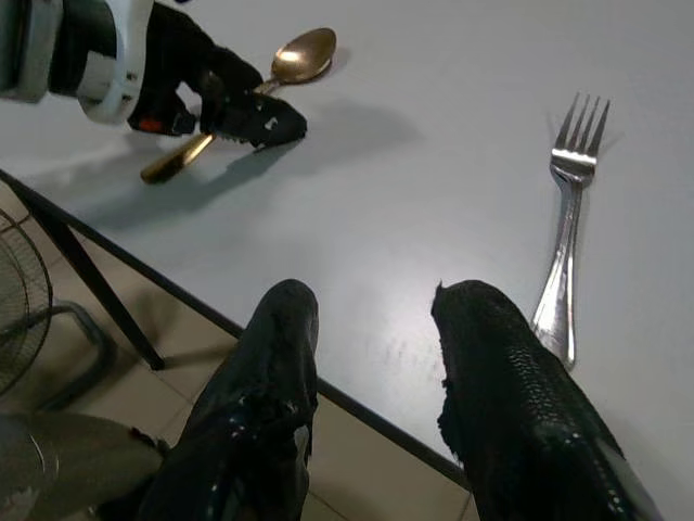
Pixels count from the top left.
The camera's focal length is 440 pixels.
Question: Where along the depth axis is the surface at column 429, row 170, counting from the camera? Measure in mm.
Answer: roughly 250 millimetres

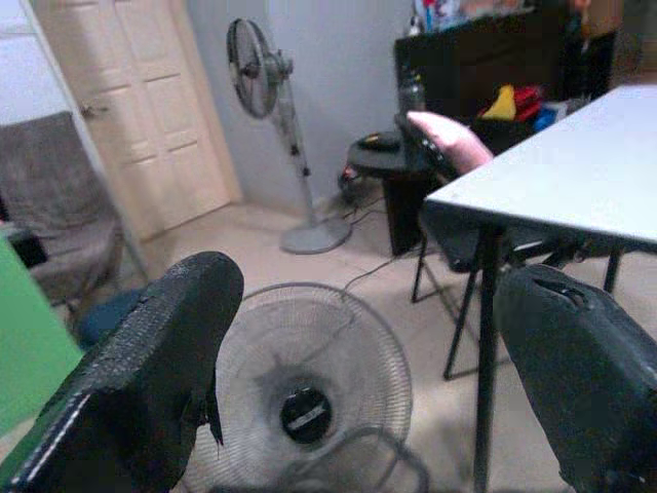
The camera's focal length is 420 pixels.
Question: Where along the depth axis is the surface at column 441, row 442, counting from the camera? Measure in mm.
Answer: roughly 928 millimetres

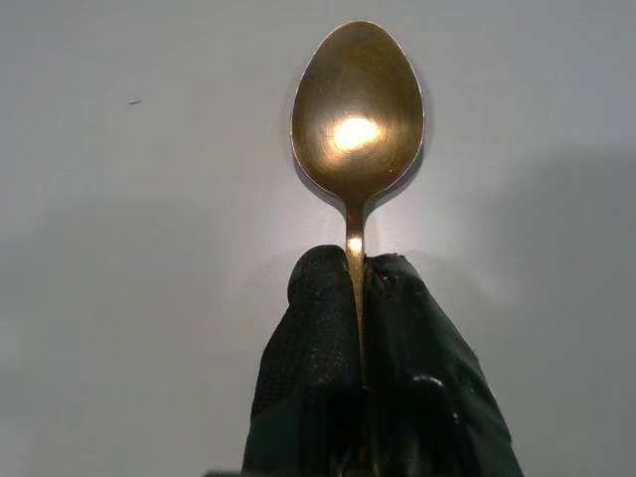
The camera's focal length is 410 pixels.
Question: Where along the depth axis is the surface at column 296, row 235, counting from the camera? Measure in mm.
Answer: roughly 118 millimetres

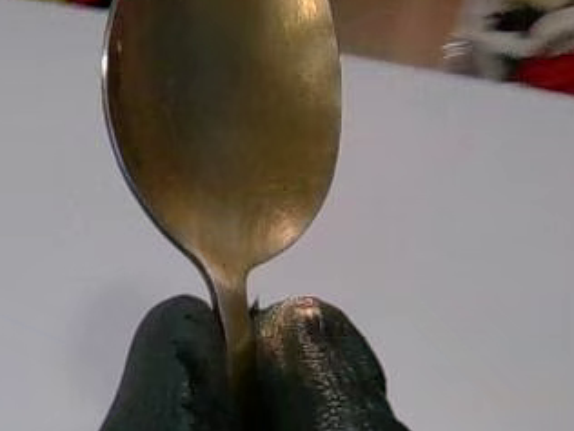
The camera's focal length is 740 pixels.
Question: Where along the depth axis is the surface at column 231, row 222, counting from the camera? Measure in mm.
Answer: roughly 112 millimetres

